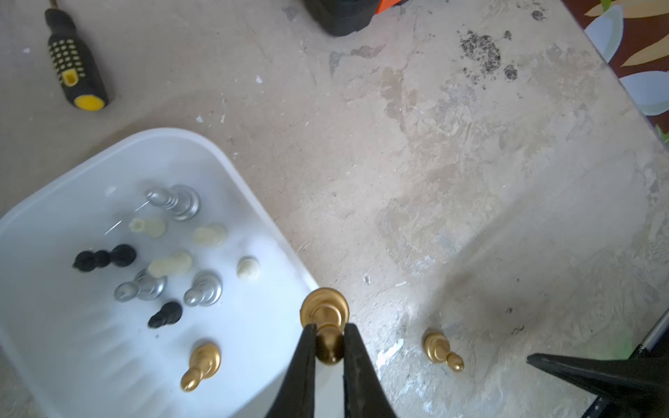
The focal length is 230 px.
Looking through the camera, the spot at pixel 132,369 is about 18.9 centimetres away.
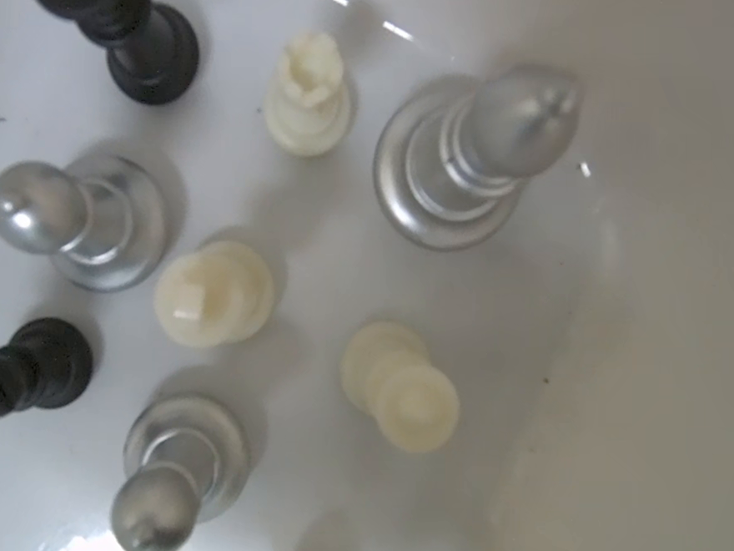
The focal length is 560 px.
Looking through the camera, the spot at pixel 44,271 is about 11.1 centimetres away.
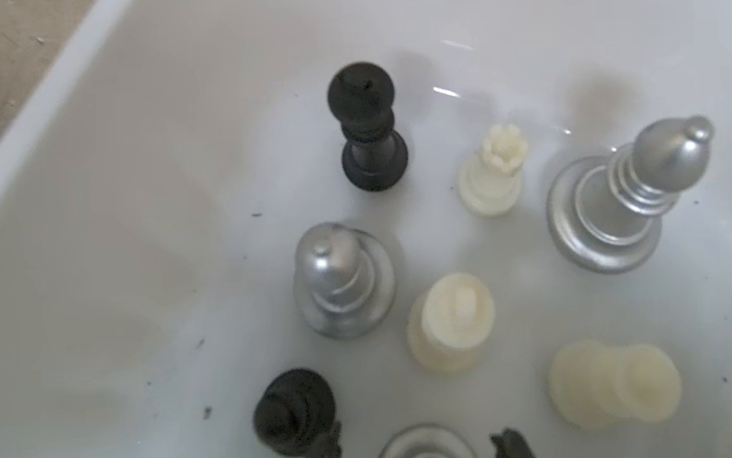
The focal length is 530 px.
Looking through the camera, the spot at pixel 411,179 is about 14.7 centimetres away.
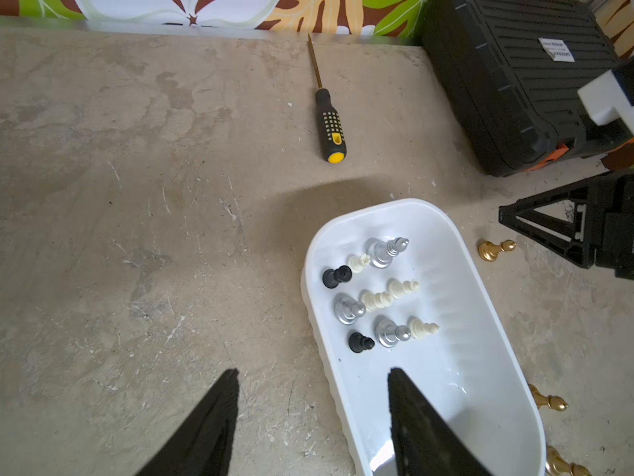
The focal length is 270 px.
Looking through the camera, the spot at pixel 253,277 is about 25.6 centimetres away.
